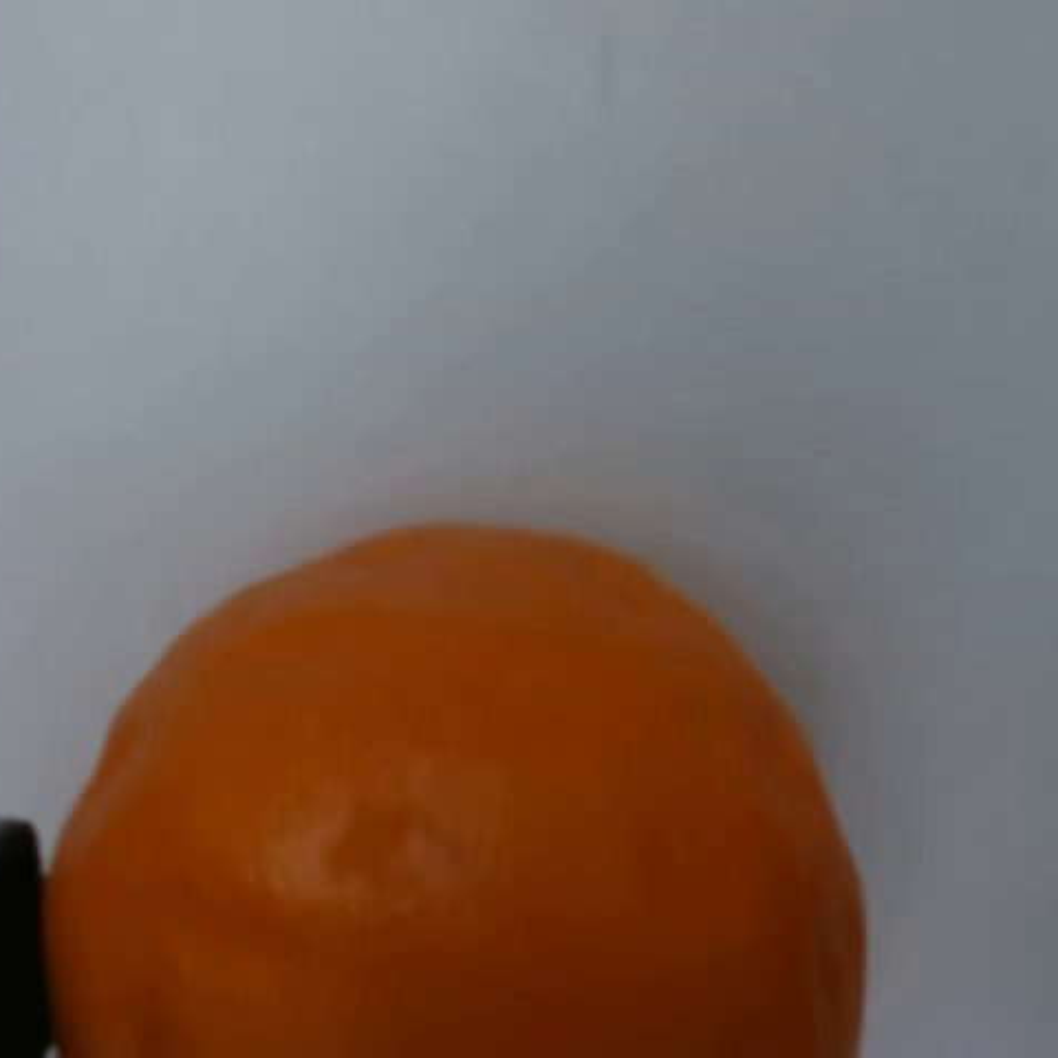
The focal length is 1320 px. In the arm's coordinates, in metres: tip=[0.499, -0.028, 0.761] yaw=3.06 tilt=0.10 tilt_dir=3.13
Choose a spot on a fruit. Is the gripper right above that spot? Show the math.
Fruit: at (455, 794)
Going straight down, the gripper lands at: (580, 879)
Gap right in the image ≈ -0.012 m
Gap up in the image ≈ 0.018 m
Image right, in the arm's axes = (cos(yaw), sin(yaw)) = (cos(3.06), sin(3.06)) = (-0.997, 0.082)
Image up, in the arm's axes = (-sin(yaw), cos(yaw)) = (-0.082, -0.997)
Move = gap right × image right + gap up × image up = -0.012 × (-0.997, 0.082) + 0.018 × (-0.082, -0.997) = (0.010, -0.019) m
New position = tip + move = (0.499, -0.028) + (0.010, -0.019) = (0.509, -0.047) m
Distance to move = √(0.010² + (-0.019)²) = 0.021 m
Lined up (within 0.02 m)? 0.021 ≥ 0.02, so no
